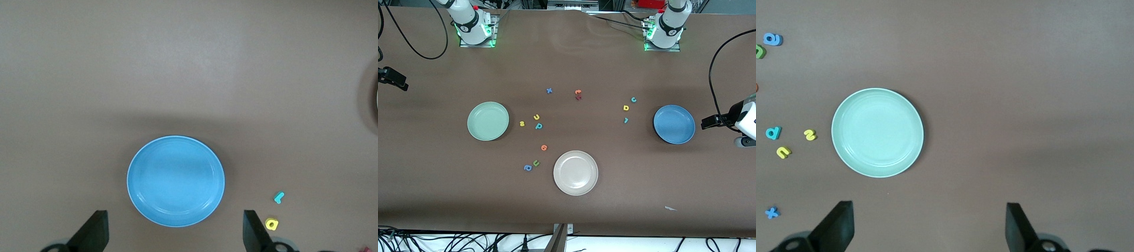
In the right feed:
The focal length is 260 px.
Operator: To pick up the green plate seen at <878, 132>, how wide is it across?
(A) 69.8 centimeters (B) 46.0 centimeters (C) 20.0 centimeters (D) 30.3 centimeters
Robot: C
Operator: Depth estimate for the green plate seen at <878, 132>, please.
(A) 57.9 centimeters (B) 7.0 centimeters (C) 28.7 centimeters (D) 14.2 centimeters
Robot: A
